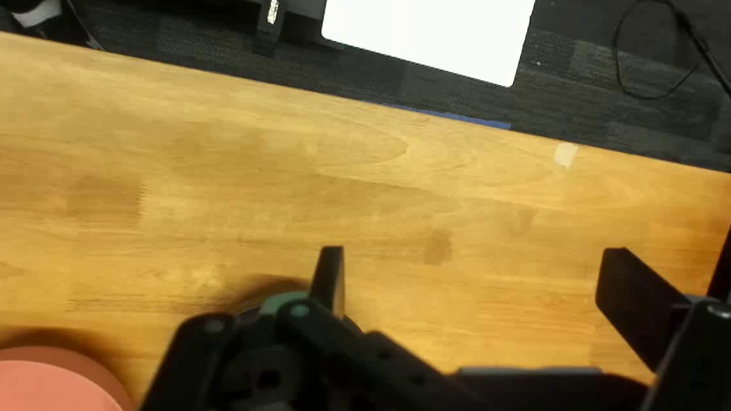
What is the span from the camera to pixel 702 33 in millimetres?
1432

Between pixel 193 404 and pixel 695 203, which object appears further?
pixel 695 203

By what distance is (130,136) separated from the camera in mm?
399

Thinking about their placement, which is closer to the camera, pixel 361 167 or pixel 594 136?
pixel 361 167

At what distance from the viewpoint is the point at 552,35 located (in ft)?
4.40

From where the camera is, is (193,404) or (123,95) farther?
(123,95)

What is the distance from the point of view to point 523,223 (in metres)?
0.49

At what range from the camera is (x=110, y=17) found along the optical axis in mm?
1128

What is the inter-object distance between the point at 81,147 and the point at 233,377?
0.36 meters

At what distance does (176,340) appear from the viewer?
0.10 meters

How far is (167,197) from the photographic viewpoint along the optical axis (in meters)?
0.41

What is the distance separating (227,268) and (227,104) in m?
0.15

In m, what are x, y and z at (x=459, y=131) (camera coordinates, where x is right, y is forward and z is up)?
(0.091, 0.457, 0.071)

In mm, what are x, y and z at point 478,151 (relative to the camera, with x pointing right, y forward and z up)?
(112, 466, 53)

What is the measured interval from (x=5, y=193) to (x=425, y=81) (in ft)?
3.51

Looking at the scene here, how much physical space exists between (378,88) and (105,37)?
0.66 meters

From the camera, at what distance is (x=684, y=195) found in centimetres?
53.4
